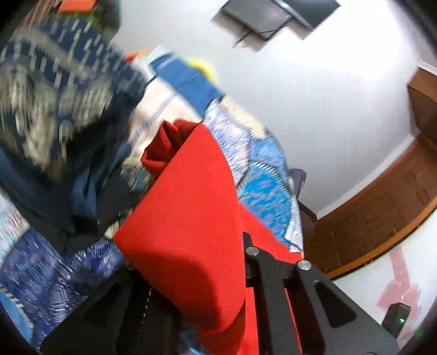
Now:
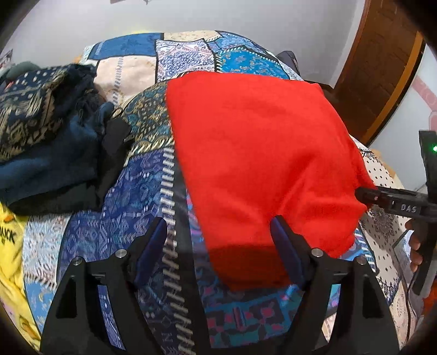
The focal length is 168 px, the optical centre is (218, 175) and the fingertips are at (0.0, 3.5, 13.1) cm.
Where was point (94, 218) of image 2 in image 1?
[53, 255]
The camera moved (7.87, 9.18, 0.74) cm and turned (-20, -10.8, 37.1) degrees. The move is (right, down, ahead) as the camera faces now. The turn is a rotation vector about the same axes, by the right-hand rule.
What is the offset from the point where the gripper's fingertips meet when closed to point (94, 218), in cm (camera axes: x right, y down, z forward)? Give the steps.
In image 1: (53, 255)
Lens distortion: noticeable, but triangulation still works here
Without the rotation = (53, 255) rotated by (20, 10.8, -37.1) degrees = (166, 242)
Parallax in x = 166 - 94 = 72 px
Pixels from centre = 166 - 218 = -52 px
Depth = (focal length * move right - pixels from centre * move ahead) / parallax = (168 * 7.87 - (-52) * 0.74) / 72 = (1322.16 - (-38.48)) / 72 = 1360.64 / 72 = 18.9 cm
Right of the camera ~ -18.2 cm
Down from the camera ~ 6.2 cm
From the fingertips = (right, down, depth) - fingertips = (-18.2, 6.2, 18.9) - (0.0, 3.5, 13.1) = (-18.2, 2.7, 5.8) cm
Between the fingers? no
